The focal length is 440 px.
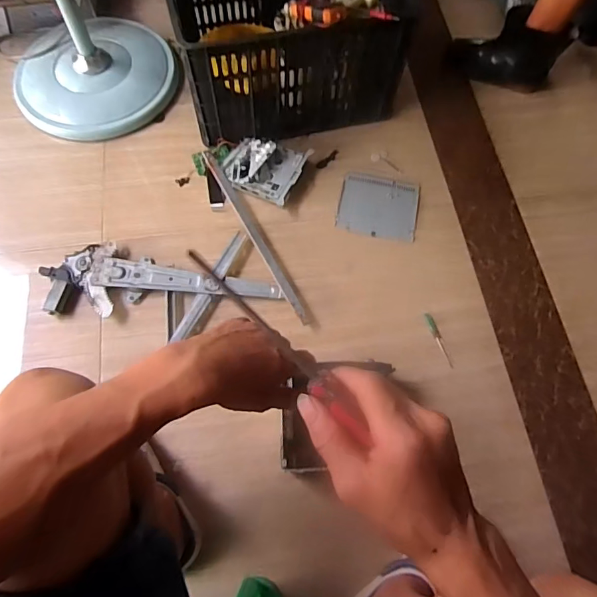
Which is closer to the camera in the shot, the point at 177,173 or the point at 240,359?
the point at 240,359

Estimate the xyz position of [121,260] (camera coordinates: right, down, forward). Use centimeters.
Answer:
(-37.7, -8.0, 94.3)

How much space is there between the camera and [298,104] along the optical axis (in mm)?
1026

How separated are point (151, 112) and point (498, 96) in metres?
0.920

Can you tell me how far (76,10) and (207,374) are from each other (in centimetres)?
104.6

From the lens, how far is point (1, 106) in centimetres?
147.5

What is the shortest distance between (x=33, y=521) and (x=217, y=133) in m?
0.914

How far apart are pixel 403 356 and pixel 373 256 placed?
232mm

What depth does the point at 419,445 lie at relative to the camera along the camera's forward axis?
255 millimetres

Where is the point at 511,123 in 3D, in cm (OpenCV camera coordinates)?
(58.6, -48.0, 121.7)

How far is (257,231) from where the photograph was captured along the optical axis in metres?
0.973

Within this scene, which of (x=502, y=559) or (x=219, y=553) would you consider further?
(x=219, y=553)

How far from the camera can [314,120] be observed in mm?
1084

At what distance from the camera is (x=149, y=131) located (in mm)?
1130

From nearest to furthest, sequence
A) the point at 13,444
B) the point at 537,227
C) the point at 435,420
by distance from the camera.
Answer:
the point at 435,420 → the point at 13,444 → the point at 537,227

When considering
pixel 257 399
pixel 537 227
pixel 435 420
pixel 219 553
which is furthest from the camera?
pixel 537 227

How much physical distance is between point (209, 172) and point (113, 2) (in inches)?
29.70

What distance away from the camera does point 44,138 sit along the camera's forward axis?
110.6 centimetres

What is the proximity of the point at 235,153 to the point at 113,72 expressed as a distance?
41.3 centimetres

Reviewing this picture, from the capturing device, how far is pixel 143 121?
44.68 inches

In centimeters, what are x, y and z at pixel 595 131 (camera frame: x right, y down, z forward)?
(89.2, -50.2, 132.8)

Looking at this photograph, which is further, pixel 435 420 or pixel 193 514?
pixel 193 514

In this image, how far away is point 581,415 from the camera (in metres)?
0.865
